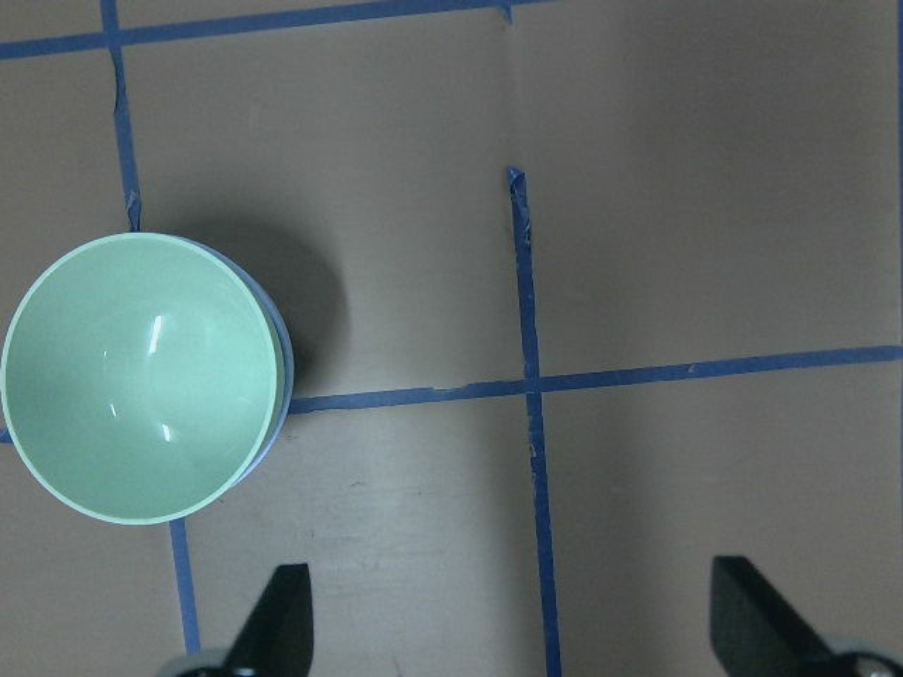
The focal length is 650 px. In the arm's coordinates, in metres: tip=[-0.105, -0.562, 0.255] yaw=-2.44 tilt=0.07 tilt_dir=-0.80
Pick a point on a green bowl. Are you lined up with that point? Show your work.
Green bowl: at (143, 370)
Going straight down, the gripper lands at: (480, 410)
Offset right in the image ≈ -0.211 m
Offset up in the image ≈ 0.033 m
Image right, in the arm's axes = (cos(yaw), sin(yaw)) = (cos(-2.44), sin(-2.44)) = (-0.764, -0.645)
Image up, in the arm's axes = (-sin(yaw), cos(yaw)) = (0.645, -0.764)
Move = offset right × image right + offset up × image up = -0.211 × (-0.764, -0.645) + 0.033 × (0.645, -0.764) = (0.182, 0.111) m
Target = tip + move = (-0.105, -0.562) + (0.182, 0.111) = (0.077, -0.451) m
Length of the move = √(0.182² + 0.111²) = 0.213 m
Lined up (within 0.02 m)? 0.213 ≥ 0.02, so no
